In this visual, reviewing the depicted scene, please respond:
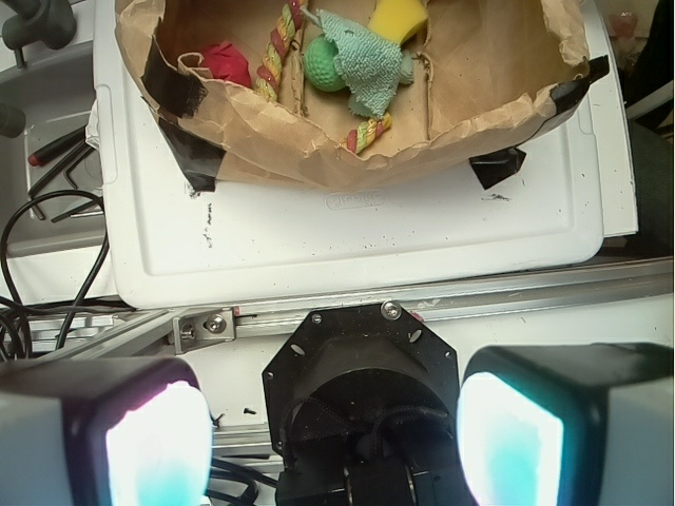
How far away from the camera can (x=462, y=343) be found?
302 mm

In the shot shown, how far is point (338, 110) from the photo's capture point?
10.78 inches

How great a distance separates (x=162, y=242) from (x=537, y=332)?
338 millimetres

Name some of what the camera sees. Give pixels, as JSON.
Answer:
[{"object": "paper bag", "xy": [317, 148]}]

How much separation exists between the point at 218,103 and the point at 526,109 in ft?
0.49

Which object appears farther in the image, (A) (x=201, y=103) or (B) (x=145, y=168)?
(B) (x=145, y=168)

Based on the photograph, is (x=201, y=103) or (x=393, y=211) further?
(x=393, y=211)

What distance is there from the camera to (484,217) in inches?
11.32

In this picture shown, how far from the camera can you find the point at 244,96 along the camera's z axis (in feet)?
0.50

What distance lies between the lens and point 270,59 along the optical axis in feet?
0.85

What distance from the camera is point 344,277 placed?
28.9cm

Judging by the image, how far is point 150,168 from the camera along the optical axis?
11.64 inches

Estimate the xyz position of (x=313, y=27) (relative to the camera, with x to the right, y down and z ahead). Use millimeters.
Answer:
(-6, -183, 268)

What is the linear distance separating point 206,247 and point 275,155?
0.489 feet

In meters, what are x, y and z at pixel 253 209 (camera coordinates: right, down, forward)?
(-0.056, -0.041, 0.293)

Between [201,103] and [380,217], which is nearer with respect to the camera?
[201,103]

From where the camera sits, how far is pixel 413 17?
245 millimetres

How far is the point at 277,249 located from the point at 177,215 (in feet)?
0.30
